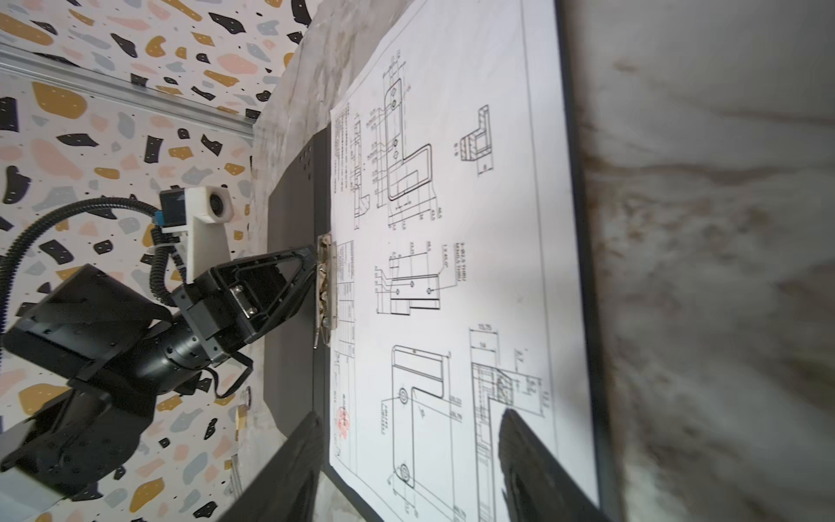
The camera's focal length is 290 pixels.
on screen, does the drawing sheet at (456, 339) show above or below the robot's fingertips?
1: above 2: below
1
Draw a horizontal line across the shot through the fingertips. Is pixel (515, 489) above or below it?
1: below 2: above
1
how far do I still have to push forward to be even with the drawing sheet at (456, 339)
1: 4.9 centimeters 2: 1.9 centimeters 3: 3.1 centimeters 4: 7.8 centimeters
1
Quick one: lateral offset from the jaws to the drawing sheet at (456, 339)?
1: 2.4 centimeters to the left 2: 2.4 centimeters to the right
2
